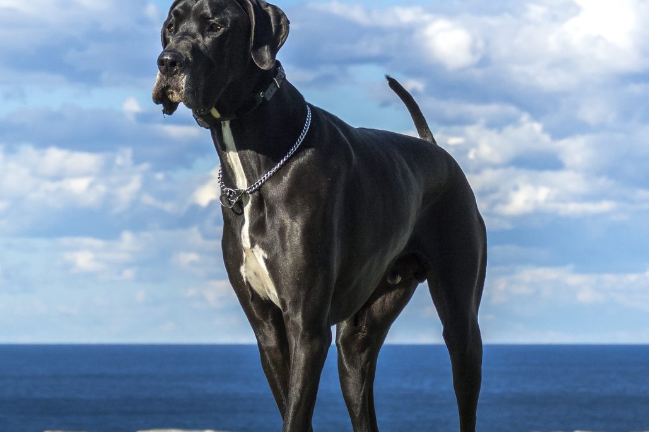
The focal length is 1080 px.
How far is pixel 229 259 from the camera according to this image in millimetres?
5762

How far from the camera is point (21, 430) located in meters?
75.2

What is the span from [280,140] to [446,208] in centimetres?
154

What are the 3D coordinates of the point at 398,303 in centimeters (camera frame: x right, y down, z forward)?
(47, 56, 686)

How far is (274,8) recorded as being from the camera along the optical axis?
552 centimetres

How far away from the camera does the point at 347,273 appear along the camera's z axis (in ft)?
18.5

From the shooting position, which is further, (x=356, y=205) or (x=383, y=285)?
(x=383, y=285)

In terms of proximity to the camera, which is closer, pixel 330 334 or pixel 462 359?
pixel 330 334

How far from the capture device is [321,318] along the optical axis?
5.35 m

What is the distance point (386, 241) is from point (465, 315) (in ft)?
2.80

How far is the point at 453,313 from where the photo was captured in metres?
6.47

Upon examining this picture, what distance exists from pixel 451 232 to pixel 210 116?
1.83 metres

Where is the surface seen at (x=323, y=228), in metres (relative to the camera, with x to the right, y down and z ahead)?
(-0.01, 0.06, 5.39)

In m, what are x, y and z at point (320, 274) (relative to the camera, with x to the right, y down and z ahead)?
(-0.02, 0.29, 5.34)

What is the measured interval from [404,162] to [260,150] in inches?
45.2

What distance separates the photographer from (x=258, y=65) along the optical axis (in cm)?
536

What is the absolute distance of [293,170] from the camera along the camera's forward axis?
18.0ft

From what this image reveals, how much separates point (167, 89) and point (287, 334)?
56.6 inches

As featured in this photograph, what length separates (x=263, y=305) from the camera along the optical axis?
5.65 m

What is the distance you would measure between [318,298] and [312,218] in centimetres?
40

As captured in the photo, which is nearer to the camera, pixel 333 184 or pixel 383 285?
pixel 333 184
